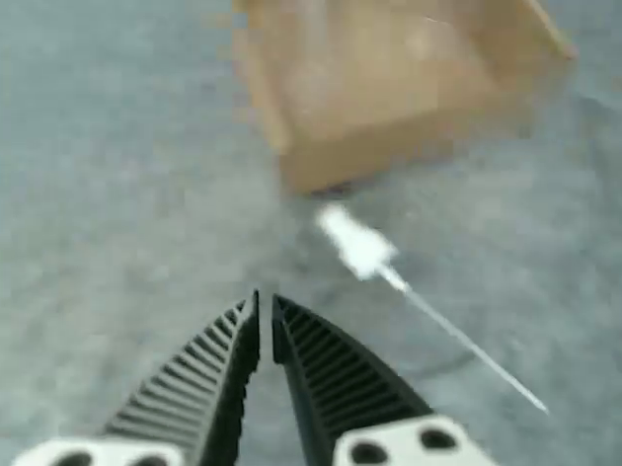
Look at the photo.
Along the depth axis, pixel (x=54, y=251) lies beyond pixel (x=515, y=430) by 41 mm.
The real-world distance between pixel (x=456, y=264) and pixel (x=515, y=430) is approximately 77 mm.
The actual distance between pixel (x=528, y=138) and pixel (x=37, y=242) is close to 266 mm.
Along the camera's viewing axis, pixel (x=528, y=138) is 237 mm out.
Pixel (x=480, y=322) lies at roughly 209 mm from the camera.
